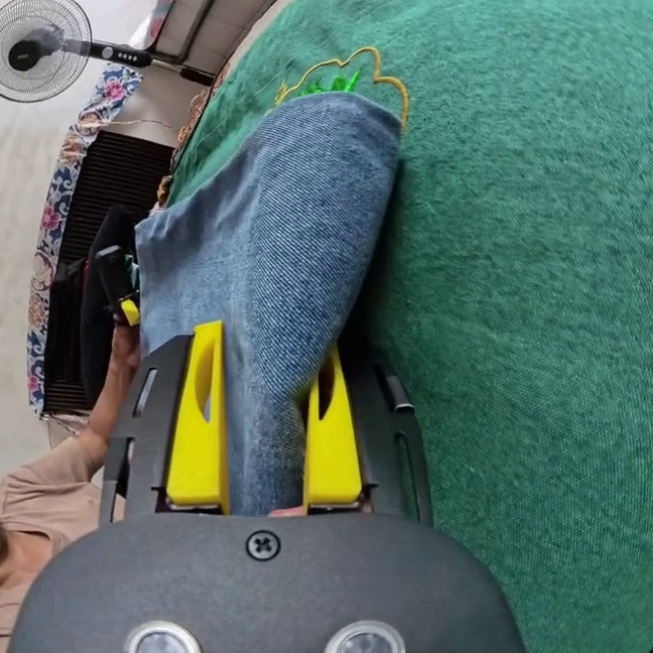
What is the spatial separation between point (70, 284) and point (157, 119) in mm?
1331

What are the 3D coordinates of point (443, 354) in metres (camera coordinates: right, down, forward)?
(0.070, 0.016, 0.163)

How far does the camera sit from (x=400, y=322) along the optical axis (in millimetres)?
191

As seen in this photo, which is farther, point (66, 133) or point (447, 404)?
point (66, 133)

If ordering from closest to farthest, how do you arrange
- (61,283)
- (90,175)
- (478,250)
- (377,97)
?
(478,250) → (377,97) → (61,283) → (90,175)

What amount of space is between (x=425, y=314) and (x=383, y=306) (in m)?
0.036

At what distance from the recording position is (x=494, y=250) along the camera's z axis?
0.143m

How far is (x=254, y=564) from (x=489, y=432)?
0.451 ft

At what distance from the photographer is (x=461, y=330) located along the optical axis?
0.156 metres

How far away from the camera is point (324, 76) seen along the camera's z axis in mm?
293

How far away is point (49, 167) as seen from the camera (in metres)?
1.040

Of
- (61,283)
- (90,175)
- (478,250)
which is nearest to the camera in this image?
(478,250)

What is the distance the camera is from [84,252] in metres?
1.218

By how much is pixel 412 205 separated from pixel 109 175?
188.3 cm

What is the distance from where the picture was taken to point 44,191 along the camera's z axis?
41.22 inches

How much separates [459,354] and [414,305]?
44 millimetres

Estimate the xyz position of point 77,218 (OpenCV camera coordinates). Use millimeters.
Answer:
(-1425, -657, 1163)

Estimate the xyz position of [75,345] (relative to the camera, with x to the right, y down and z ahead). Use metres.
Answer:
(-1.029, 0.076, 0.868)

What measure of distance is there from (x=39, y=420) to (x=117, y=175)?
5.397ft

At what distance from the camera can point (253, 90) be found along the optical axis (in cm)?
48.1

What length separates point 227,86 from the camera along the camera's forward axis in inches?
24.40

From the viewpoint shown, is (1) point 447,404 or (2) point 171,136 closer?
(1) point 447,404
